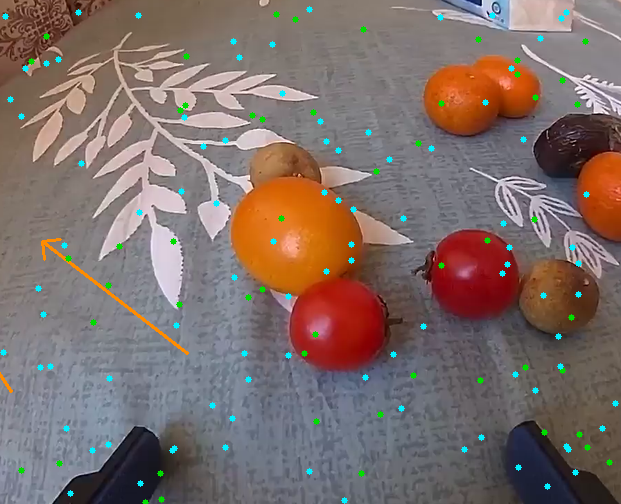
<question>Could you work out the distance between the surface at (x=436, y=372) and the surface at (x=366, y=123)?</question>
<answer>about 14.1cm</answer>
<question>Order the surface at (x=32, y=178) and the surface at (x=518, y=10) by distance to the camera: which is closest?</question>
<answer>the surface at (x=32, y=178)</answer>
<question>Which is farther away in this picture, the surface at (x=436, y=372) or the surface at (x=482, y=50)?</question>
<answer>the surface at (x=482, y=50)</answer>
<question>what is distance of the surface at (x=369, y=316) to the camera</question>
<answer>about 11.2cm</answer>
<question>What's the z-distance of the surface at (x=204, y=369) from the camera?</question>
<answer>about 12.5cm</answer>
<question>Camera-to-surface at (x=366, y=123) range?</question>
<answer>about 21.5cm</answer>
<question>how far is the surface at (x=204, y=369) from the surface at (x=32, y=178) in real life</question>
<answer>about 17.7cm</answer>
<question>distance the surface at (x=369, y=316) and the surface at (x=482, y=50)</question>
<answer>about 26.9cm</answer>
